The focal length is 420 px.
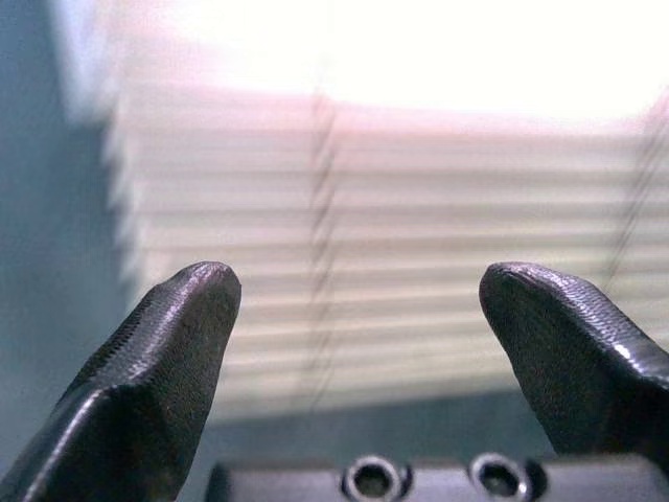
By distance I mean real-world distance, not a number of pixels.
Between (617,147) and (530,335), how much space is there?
0.327m

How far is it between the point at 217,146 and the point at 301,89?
0.216 ft

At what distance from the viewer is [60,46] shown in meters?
0.263

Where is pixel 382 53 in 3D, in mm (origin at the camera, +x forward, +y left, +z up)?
(271, -30, 123)

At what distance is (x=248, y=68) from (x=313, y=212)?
0.105 metres

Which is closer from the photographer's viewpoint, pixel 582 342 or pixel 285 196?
pixel 582 342

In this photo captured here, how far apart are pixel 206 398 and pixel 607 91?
13.95 inches

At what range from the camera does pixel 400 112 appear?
11.38 inches

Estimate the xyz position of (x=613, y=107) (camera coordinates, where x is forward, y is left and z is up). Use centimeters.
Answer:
(31.8, -21.0, 10.5)

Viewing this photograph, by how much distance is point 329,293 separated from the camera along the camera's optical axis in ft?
1.123

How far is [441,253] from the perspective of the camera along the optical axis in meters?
0.347

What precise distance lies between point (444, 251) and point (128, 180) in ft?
0.788

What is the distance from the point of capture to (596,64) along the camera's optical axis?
0.302 m

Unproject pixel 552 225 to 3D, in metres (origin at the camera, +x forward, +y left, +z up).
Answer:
(0.356, -0.184, 0.017)

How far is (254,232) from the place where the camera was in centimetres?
30.8

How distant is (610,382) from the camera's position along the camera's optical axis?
6.1 centimetres

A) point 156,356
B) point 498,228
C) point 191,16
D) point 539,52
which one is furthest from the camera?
point 498,228

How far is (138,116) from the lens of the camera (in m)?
0.260

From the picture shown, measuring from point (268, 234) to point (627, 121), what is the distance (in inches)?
11.37

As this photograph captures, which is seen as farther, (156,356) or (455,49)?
(455,49)

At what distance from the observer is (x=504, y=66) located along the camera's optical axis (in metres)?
0.290

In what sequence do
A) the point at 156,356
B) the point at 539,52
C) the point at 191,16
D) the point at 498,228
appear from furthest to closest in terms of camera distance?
the point at 498,228, the point at 539,52, the point at 191,16, the point at 156,356

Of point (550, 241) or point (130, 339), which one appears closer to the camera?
point (130, 339)
